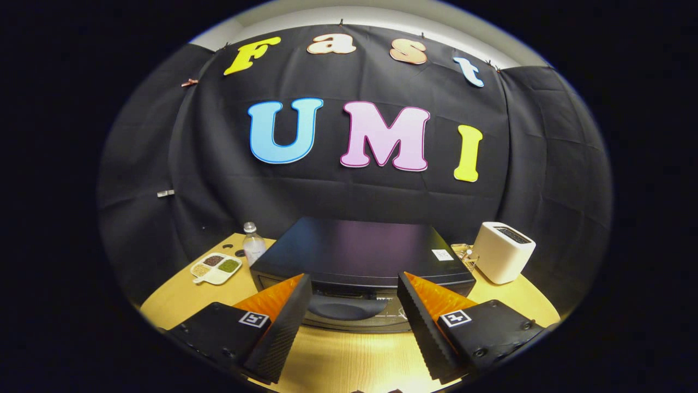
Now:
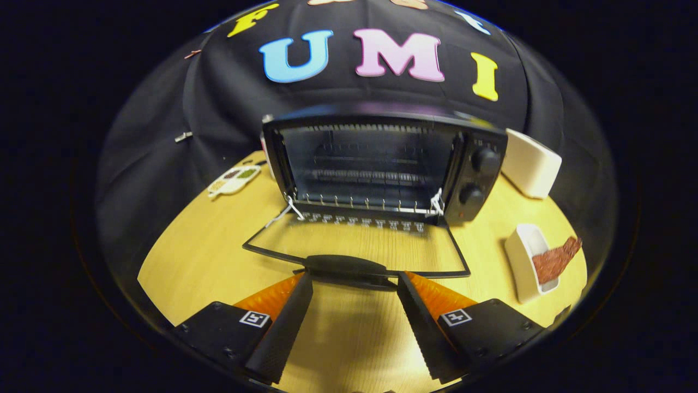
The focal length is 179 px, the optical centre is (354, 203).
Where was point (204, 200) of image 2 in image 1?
[188, 279]
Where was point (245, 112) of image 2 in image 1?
[227, 189]
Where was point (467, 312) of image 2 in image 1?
on the gripper
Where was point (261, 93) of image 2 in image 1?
[244, 170]
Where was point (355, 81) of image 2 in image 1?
[338, 172]
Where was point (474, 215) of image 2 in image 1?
hidden
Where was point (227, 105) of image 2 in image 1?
[211, 174]
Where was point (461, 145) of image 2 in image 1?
hidden
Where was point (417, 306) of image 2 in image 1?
on the gripper
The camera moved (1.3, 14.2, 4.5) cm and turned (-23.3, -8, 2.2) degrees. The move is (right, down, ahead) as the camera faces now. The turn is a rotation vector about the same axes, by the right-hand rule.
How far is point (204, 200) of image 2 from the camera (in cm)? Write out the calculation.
Match in image 1: (188, 279)
Lens distortion: too large to triangulate
Depth by eye ≈ 40.5 cm
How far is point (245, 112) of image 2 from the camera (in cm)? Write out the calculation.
Match in image 1: (227, 189)
Lens distortion: too large to triangulate
Depth by eye ≈ 56.5 cm
